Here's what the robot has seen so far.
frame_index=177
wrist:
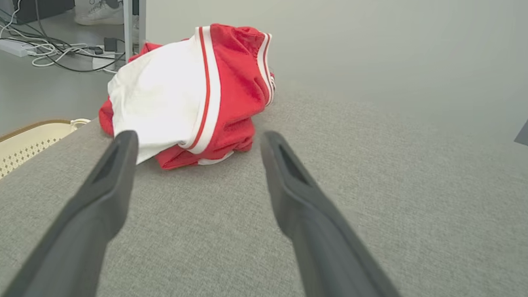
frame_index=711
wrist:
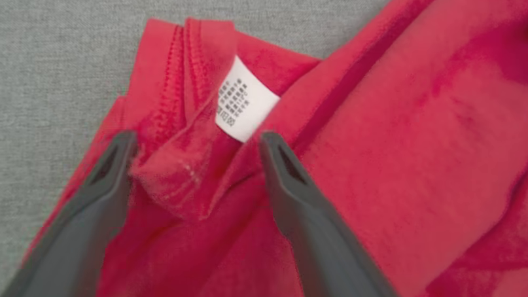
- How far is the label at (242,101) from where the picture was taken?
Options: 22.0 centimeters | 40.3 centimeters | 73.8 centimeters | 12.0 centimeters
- 12.0 centimeters
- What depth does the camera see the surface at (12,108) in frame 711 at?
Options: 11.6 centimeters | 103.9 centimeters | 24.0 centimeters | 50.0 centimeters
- 11.6 centimeters
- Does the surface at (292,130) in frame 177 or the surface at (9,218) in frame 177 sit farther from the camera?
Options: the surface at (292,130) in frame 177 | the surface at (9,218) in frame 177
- the surface at (292,130) in frame 177
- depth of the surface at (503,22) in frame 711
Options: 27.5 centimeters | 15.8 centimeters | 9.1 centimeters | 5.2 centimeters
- 15.8 centimeters
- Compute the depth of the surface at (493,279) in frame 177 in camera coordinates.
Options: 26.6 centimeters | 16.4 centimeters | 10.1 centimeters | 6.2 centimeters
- 26.6 centimeters
